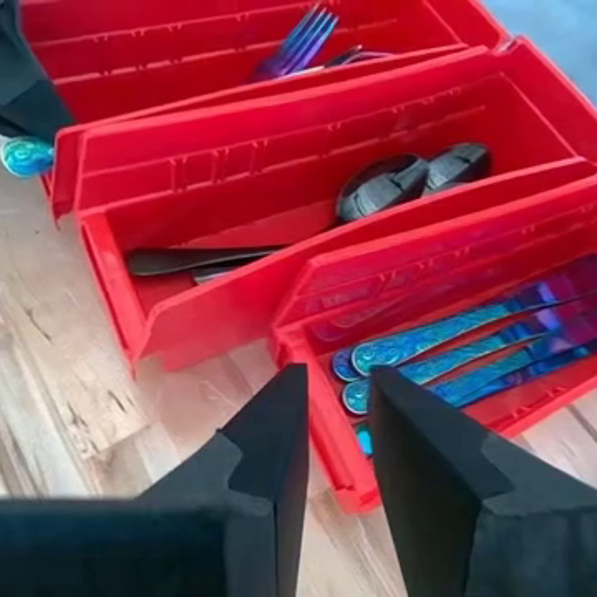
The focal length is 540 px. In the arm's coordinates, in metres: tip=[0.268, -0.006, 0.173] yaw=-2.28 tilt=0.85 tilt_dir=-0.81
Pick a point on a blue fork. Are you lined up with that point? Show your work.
Blue fork: at (302, 43)
Where the gripper would land if it went straight down: (269, 505)
Error right in the image: about 0.012 m
Error up in the image: about 0.284 m
Image right, in the arm's axes = (cos(yaw), sin(yaw)) = (cos(-2.28), sin(-2.28)) = (-0.651, -0.759)
Image up, in the arm's axes = (-sin(yaw), cos(yaw)) = (0.759, -0.651)
Move = error right * image right + error up * image up = 0.012 * (-0.651, -0.759) + 0.284 * (0.759, -0.651) = (0.208, -0.194) m
Target = tip + move = (0.268, -0.006) + (0.208, -0.194) = (0.476, -0.200) m
Length of the move = sqrt(0.208^2 + (-0.194)^2) = 0.284 m
Lined up (within 0.02 m)? 0.284 >= 0.02, so no
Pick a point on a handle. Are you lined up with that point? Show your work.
Handle: at (395, 349)
Where the gripper would land if it went straight down: (269, 505)
Error right in the image: about 0.074 m
Error up in the image: about 0.090 m
Image right, in the arm's axes = (cos(yaw), sin(yaw)) = (cos(-2.28), sin(-2.28)) = (-0.651, -0.759)
Image up, in the arm's axes = (-sin(yaw), cos(yaw)) = (0.759, -0.651)
Move = error right * image right + error up * image up = 0.074 * (-0.651, -0.759) + 0.090 * (0.759, -0.651) = (0.020, -0.115) m
Target = tip + move = (0.268, -0.006) + (0.020, -0.115) = (0.288, -0.121) m
Length of the move = sqrt(0.020^2 + (-0.115)^2) = 0.117 m
Lined up (within 0.02 m)? 0.117 >= 0.02, so no
